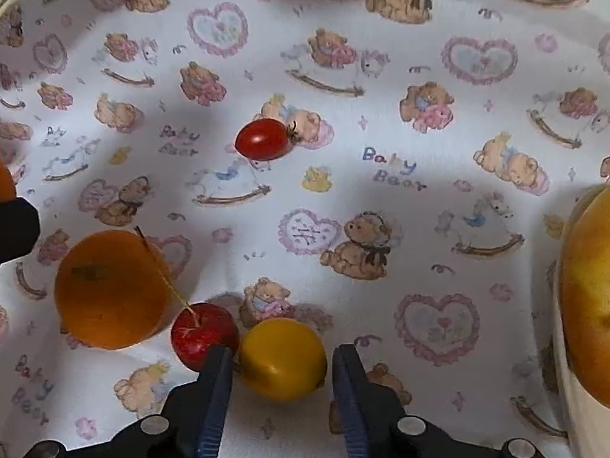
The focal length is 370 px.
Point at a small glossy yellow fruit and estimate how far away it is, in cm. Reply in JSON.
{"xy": [282, 357], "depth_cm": 11.4}
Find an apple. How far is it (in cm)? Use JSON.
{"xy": [205, 324], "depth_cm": 13.1}
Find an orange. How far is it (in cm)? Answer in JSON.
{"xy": [110, 288], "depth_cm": 12.6}
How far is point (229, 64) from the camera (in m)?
0.186
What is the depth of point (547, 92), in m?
0.136
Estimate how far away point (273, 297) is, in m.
0.156
